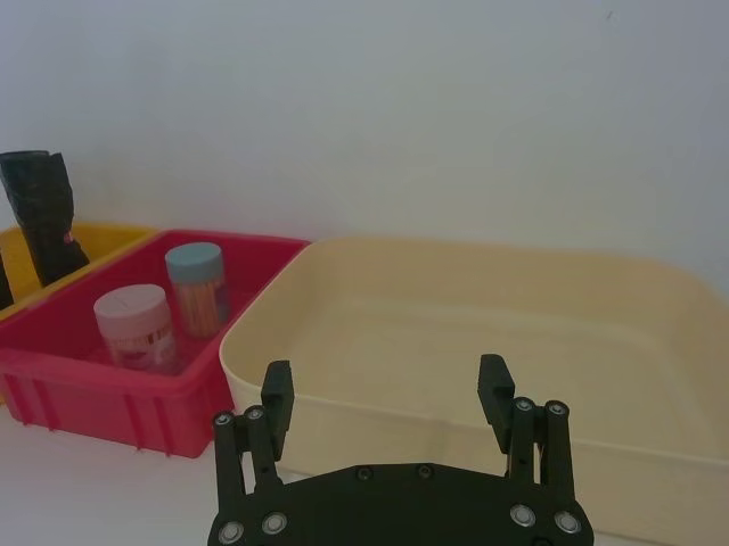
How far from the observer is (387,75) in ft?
1.336

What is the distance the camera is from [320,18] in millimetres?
401

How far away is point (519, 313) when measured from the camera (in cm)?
44.5

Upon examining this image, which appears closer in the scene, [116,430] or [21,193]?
[116,430]

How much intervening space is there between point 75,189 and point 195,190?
184 mm

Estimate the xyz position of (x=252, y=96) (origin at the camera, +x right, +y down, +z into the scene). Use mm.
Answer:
(-116, -180, 454)

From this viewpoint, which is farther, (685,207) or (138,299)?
(685,207)

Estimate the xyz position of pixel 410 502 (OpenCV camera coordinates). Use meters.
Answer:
(0.010, 0.053, 0.103)

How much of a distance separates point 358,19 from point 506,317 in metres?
0.310

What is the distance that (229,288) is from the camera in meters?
0.516

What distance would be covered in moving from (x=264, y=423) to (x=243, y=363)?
0.174 m

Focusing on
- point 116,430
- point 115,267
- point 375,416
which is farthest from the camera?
point 115,267

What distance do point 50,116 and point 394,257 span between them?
448mm

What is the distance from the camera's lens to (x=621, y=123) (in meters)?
0.370

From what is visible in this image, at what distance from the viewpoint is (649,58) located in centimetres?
34.4

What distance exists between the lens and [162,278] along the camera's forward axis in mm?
486

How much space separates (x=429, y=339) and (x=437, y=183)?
0.152 meters

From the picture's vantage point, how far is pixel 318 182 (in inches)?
18.80

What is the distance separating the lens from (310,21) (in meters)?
0.404

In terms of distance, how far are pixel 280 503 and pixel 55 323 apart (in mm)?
352

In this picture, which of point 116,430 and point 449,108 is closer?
point 116,430

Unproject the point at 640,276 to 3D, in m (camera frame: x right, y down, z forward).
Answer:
(0.253, 0.004, 0.411)

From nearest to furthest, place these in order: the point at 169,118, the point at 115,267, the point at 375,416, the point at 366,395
the point at 375,416 < the point at 366,395 < the point at 115,267 < the point at 169,118
